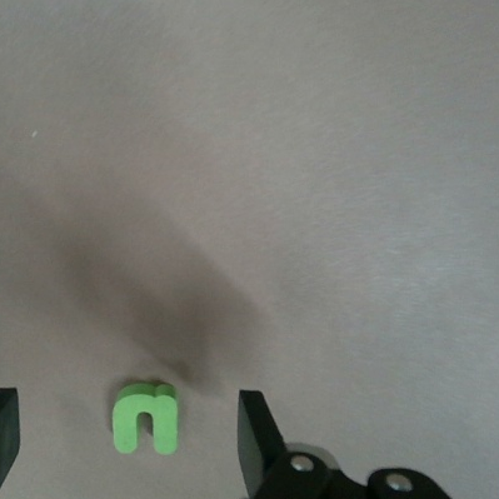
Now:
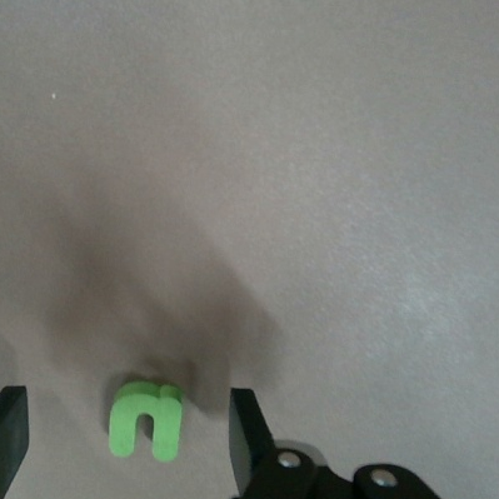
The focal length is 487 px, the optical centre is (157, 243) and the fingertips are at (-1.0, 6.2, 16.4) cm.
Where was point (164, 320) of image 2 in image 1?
[156, 323]
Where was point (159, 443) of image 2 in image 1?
[159, 438]
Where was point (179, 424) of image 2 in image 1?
[176, 419]
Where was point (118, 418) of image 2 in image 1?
[119, 417]
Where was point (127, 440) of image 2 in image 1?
[130, 437]
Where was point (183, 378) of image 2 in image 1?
[176, 377]
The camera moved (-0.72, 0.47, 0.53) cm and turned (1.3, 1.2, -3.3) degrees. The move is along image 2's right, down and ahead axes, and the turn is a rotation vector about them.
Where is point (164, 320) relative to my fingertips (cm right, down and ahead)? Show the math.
Match in image 1: (156, 323)
Lens distortion: small
Corrected for the turn = (156, 323) rotated by (-1.3, -1.2, 3.3) degrees = (141, 334)
Parallax in x = 141 - 164 = -23 px
Pixels from centre = 141 - 157 = -16 px
Depth = (focal length * move right - pixels from centre * move ahead) / parallax = (487 * (-0.72) - (-16) * 0.53) / (-23) = (-350.64 - (-8.48)) / (-23) = -342.16 / (-23) = 14.9 cm
Right of the camera = (x - centre x) * depth / focal length = (164 - 157) * 14.9 / 487 = 0.2 cm
Down from the camera = (y - centre y) * depth / focal length = (320 - 243) * 14.9 / 487 = 2.4 cm
From the fingertips = (right, down, depth) - fingertips = (0.2, 2.4, 14.9) - (-1.0, 6.2, 16.4) = (1.2, -3.8, -1.5) cm
Between the fingers? no
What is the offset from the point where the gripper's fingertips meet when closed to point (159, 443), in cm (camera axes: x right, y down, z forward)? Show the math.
Match in image 1: (159, 438)
Lens distortion: small
Corrected for the turn = (159, 438) rotated by (-1.3, -1.2, 3.3) degrees = (137, 451)
Parallax in x = 137 - 159 = -22 px
Pixels from centre = 137 - 157 = -20 px
Depth = (focal length * move right - pixels from centre * move ahead) / parallax = (487 * (-0.72) - (-20) * 0.53) / (-22) = (-350.64 - (-10.6)) / (-22) = -340.04 / (-22) = 15.5 cm
Right of the camera = (x - centre x) * depth / focal length = (159 - 157) * 15.5 / 487 = 0.1 cm
Down from the camera = (y - centre y) * depth / focal length = (443 - 243) * 15.5 / 487 = 6.4 cm
From the fingertips = (right, down, depth) - fingertips = (0.1, 6.4, 15.5) - (-1.0, 6.2, 16.4) = (1.1, 0.2, -0.9) cm
Between the fingers? yes
